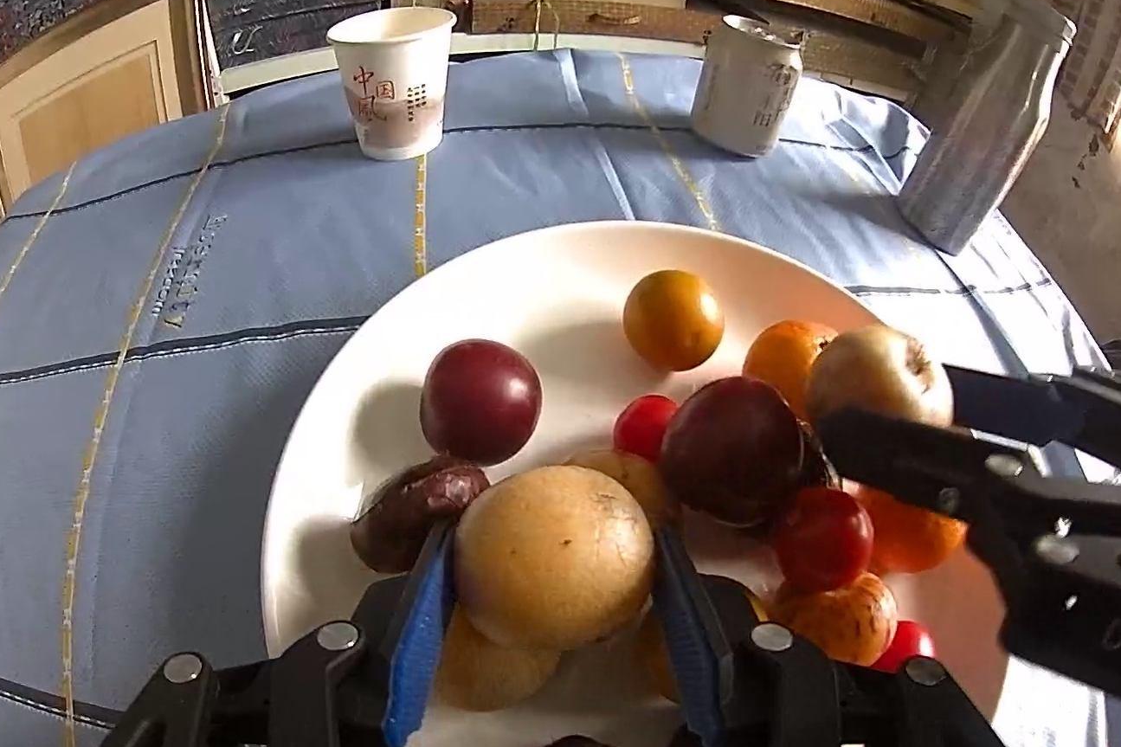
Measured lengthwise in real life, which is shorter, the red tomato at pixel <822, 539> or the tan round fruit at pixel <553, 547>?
the red tomato
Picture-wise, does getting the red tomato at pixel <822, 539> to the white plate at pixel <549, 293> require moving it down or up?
up
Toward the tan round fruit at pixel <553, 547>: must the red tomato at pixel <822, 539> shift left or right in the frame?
left
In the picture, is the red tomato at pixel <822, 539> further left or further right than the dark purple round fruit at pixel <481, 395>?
right
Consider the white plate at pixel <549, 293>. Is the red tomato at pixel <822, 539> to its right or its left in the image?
right
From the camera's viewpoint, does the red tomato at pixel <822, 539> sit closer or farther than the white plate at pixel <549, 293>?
closer
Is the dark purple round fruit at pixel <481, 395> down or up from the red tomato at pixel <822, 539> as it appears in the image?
up
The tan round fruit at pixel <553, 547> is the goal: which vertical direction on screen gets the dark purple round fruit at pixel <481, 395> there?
down
